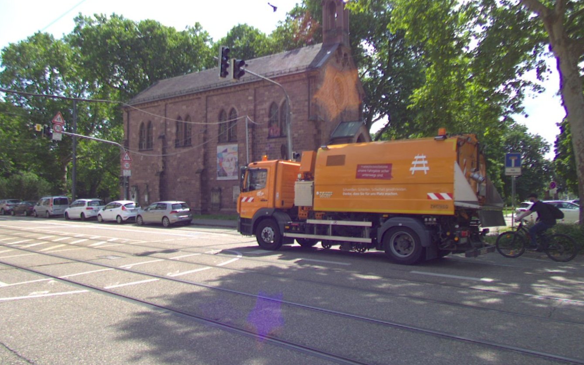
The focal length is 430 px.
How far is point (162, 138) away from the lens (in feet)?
115

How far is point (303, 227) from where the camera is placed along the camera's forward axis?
12.2 m

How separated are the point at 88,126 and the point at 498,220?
2112 inches

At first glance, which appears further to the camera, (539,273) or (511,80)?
(511,80)

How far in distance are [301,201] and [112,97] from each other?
49.7 metres

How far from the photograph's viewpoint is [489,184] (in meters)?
9.46

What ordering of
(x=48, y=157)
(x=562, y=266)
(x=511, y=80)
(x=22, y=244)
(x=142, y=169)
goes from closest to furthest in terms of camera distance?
(x=562, y=266), (x=22, y=244), (x=511, y=80), (x=142, y=169), (x=48, y=157)

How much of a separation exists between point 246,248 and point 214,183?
826 inches

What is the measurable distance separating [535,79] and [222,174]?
20.2 m

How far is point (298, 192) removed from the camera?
13010 millimetres

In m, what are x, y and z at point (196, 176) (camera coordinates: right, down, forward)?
(-7.27, -0.42, 32.56)

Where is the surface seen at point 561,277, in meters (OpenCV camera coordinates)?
(4.87, 1.69, 8.38)

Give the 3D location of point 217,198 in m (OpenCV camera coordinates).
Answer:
(-5.62, 1.14, 32.23)

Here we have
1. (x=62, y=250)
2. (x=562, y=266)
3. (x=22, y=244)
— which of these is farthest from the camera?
(x=22, y=244)

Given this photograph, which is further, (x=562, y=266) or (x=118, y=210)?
(x=118, y=210)

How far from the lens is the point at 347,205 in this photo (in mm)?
11336

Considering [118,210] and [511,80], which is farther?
[118,210]

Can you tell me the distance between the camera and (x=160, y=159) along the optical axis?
3504 centimetres

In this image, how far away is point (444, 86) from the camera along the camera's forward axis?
20.2 meters

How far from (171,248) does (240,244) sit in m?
2.21

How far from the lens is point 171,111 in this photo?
3512cm

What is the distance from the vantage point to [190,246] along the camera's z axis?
12.6 m

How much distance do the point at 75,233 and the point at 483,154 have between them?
1462 cm
